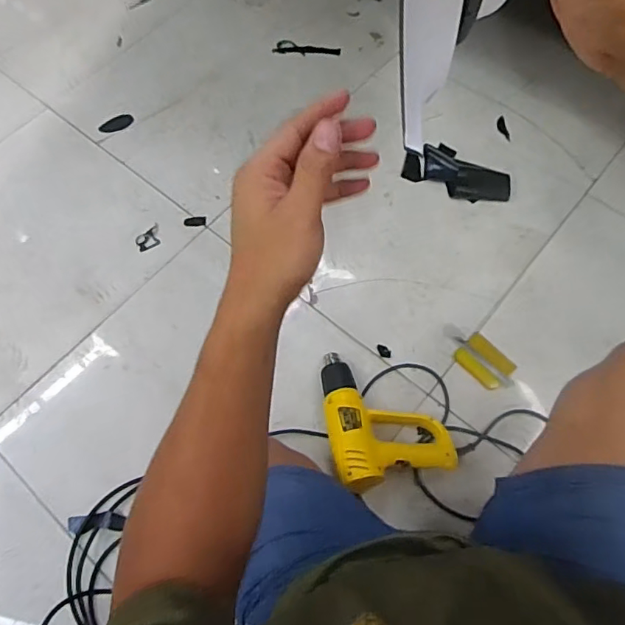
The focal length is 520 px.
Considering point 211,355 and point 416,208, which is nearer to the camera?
point 211,355

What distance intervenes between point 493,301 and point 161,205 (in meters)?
0.77

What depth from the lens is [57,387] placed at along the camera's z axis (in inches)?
40.45

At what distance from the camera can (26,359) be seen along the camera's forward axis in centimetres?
108.6

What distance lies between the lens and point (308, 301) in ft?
3.44

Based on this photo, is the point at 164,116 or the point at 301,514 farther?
the point at 164,116

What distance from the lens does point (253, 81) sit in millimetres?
1371

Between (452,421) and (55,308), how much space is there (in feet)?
2.81

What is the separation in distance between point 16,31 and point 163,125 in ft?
1.97

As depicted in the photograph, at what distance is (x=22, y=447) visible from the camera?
987 millimetres

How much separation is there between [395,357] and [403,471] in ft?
0.71

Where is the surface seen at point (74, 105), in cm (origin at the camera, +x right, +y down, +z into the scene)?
(-62.3, -54.2, 135.2)

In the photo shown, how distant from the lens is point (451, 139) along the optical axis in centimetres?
125.6

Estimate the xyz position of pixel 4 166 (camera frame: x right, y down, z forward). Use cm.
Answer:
(-75.9, -35.8, 127.0)

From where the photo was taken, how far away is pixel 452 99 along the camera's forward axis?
4.030ft

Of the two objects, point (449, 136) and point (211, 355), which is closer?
point (211, 355)

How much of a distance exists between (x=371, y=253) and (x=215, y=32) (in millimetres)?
840

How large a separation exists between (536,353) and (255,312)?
83.8 cm

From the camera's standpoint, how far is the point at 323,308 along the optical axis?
104.7cm

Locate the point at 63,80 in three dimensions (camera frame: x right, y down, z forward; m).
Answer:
(-0.676, -0.628, 1.397)

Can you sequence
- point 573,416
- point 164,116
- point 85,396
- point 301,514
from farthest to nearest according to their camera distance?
point 164,116
point 85,396
point 301,514
point 573,416

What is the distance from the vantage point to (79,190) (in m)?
1.22

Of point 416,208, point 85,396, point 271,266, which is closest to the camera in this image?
point 271,266
